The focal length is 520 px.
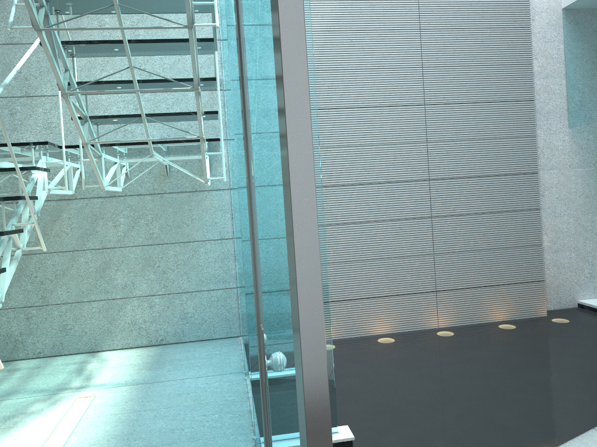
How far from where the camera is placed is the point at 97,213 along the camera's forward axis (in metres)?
4.05

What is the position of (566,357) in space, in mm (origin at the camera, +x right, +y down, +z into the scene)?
(1770, 1004, 3406)

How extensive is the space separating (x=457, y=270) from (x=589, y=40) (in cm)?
223

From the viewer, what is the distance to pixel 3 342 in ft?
13.0

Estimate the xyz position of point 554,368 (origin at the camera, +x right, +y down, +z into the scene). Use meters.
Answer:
(1.60, 1.02, 3.23)

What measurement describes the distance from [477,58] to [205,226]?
8.71 feet

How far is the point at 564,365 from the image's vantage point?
3.26m

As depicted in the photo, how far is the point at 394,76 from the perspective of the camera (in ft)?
13.8

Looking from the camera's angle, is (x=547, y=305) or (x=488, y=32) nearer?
(x=488, y=32)

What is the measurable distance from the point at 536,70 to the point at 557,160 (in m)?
0.83

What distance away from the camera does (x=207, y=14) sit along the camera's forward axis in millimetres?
4159

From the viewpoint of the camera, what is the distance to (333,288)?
416 cm

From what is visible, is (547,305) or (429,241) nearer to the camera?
(429,241)

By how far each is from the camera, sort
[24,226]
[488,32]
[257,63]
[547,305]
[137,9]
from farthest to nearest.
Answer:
[547,305], [488,32], [24,226], [137,9], [257,63]

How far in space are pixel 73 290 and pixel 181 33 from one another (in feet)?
7.22

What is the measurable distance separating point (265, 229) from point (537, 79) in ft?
14.5

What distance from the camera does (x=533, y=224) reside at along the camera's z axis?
174 inches

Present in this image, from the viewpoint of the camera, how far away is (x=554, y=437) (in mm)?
2364

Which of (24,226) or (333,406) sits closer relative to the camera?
(333,406)

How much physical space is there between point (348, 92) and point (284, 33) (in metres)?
3.72

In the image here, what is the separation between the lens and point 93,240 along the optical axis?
13.3 feet

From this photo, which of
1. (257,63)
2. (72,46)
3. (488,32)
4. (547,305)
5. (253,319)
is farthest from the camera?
(547,305)

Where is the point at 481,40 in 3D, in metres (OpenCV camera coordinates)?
(1.54, -1.39, 4.33)
